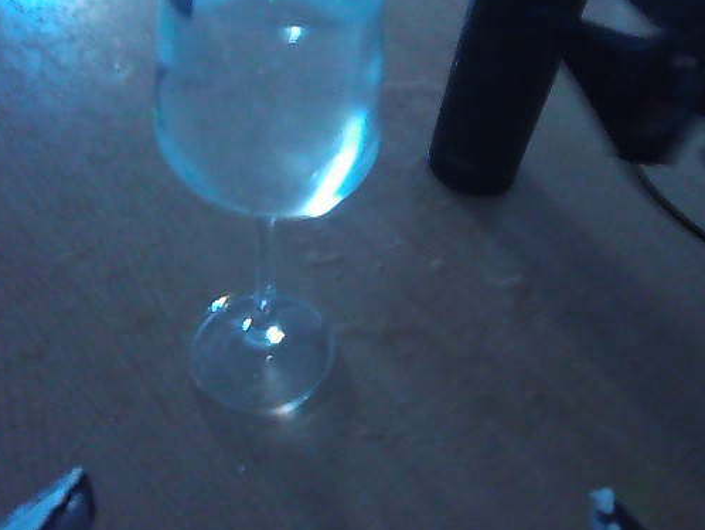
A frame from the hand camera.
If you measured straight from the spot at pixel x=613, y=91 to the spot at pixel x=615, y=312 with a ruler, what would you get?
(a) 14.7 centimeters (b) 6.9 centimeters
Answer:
a
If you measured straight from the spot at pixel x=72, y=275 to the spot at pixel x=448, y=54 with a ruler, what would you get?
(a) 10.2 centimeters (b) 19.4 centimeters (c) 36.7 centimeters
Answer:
c
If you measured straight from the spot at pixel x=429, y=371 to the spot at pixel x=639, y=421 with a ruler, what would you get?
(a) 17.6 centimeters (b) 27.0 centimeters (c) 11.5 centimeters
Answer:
c
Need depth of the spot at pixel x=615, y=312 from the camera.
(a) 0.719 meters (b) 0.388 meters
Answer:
b
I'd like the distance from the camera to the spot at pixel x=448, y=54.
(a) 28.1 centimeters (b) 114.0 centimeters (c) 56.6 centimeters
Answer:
c
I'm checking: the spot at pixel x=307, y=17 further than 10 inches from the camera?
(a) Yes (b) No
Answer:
b
